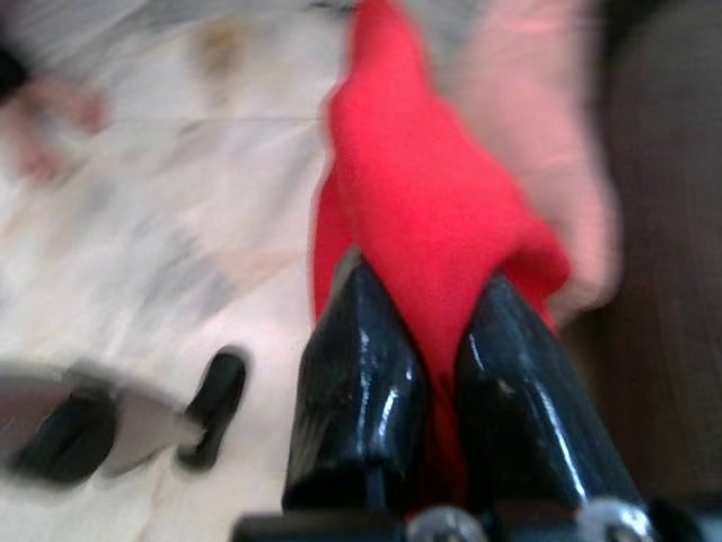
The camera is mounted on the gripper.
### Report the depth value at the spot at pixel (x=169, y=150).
88.8 cm

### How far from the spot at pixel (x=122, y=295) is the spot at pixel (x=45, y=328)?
14.9 cm

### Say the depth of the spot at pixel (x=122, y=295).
80.5 cm

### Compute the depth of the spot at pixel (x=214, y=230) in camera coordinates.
82.3 cm

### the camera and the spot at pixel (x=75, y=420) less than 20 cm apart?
no

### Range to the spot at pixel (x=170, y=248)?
82.6 cm

